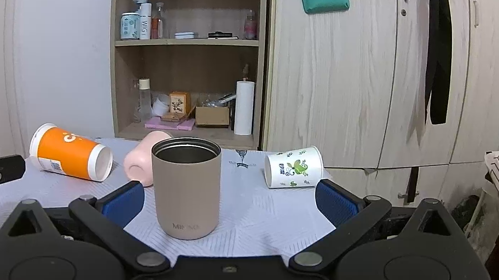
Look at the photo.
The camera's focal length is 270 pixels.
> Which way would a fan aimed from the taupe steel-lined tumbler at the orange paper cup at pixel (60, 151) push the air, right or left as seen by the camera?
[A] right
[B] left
B
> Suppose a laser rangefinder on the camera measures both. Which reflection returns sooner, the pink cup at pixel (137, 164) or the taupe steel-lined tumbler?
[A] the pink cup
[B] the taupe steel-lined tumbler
B
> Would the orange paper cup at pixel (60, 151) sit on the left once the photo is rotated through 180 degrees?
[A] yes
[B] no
B
